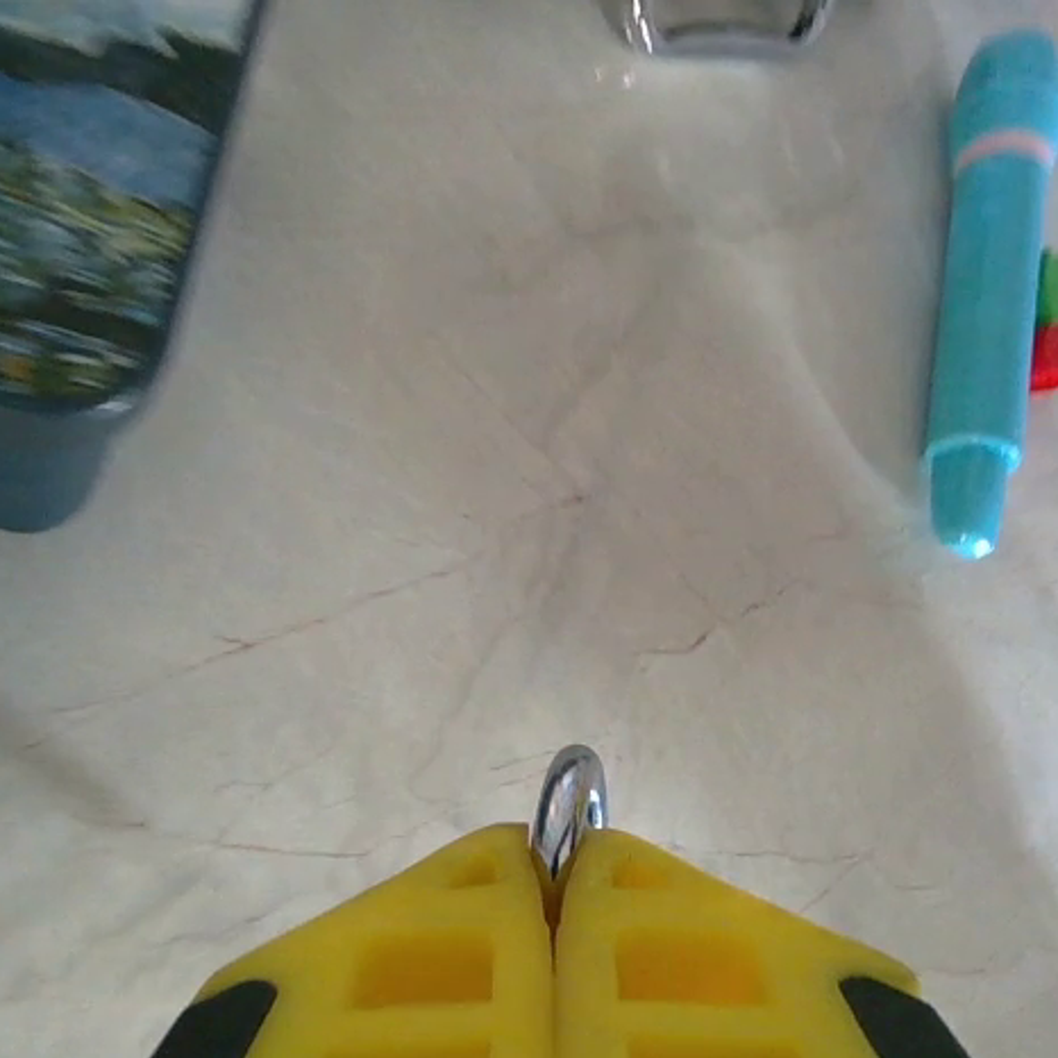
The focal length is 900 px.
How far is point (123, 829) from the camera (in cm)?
16.8
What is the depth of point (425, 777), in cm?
20.2
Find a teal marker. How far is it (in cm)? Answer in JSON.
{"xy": [1009, 114], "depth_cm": 35.3}
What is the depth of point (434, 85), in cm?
24.6
